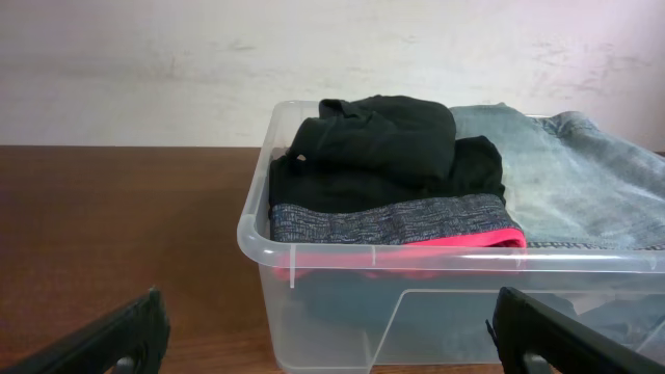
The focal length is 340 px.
How far in front of the end effector tip, along its axis, is the container at 370,308? I need it in millimetres. Answer: 86 millimetres
Would you need to slide right to line up with the container at 370,308? Reply YES or NO. Answer: YES
